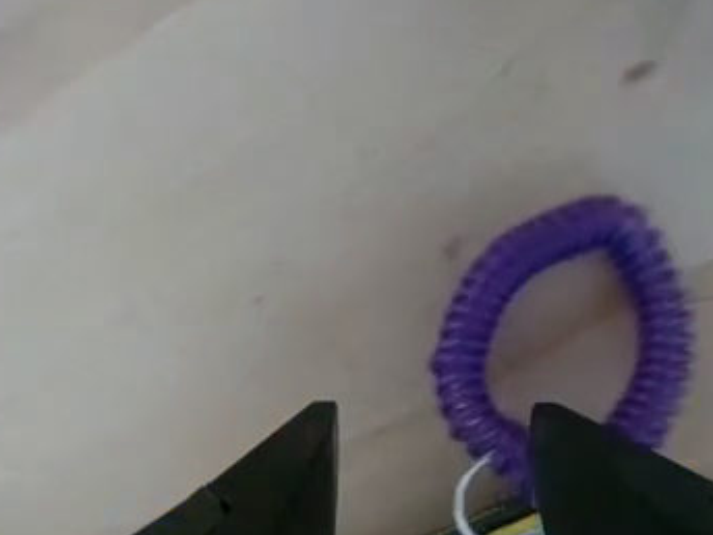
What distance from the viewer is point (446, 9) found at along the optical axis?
0.126 meters

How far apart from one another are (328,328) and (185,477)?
44 mm

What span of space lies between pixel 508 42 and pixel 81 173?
8.6cm

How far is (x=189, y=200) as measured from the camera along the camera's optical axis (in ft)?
0.438

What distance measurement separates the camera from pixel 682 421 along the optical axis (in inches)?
5.02

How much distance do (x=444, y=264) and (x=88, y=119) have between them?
0.075 meters

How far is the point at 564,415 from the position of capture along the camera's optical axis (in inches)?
3.80

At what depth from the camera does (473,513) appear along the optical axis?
13.2 cm

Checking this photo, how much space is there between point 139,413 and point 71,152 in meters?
0.054

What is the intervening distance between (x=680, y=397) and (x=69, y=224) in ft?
0.406

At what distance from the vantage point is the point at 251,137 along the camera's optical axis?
0.131 m

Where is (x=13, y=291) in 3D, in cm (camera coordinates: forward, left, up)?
(13.9, 7.0, -0.5)

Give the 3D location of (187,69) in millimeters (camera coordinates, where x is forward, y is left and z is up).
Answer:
(132, 32, 38)

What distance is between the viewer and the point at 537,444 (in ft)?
0.331

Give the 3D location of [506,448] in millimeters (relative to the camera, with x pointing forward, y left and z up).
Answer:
(117, -27, -32)

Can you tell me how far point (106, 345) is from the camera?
138 millimetres

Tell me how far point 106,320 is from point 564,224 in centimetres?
9.2

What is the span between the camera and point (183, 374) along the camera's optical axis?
0.448ft
